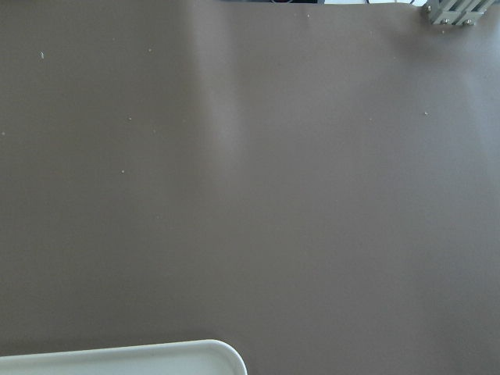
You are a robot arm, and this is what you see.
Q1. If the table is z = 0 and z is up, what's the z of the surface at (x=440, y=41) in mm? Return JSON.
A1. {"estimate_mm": 0}

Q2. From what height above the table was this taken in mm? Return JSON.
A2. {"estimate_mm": 364}

